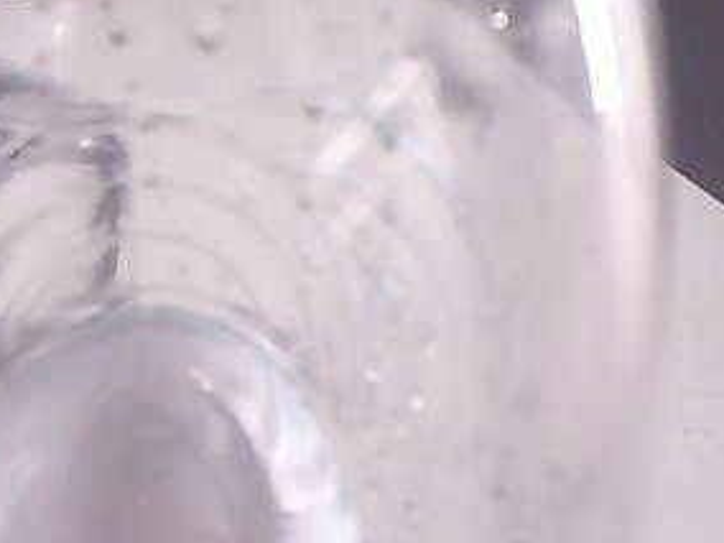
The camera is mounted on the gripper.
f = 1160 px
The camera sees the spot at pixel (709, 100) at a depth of 169.7 cm.
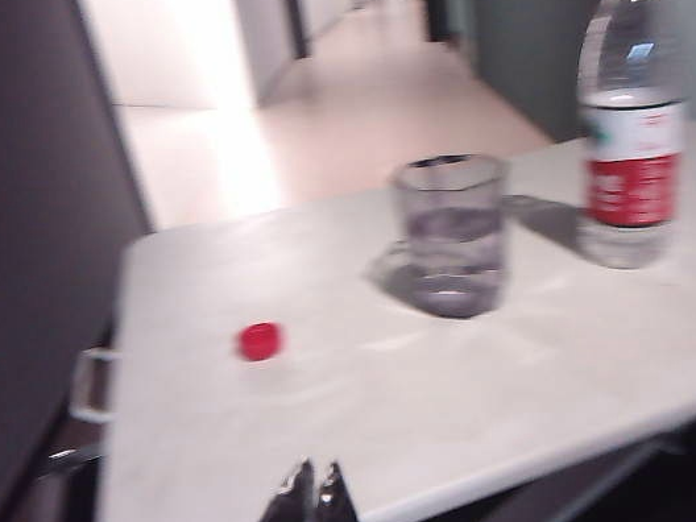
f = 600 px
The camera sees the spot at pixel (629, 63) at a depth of 41.1 cm.
